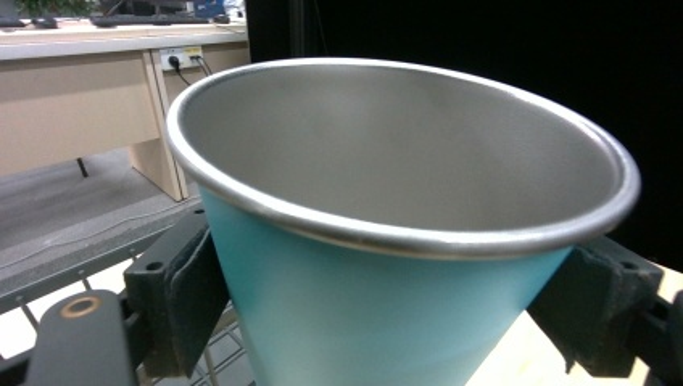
closest to lens, the spot at (29, 193) or the cup located at (387, 314): the cup located at (387, 314)
depth reading for the spot at (340, 37): 121.0 cm
range to the spot at (467, 143): 10.4 cm
the spot at (648, 81) depth value: 62.8 cm
the spot at (329, 53) camera range: 128.7 cm
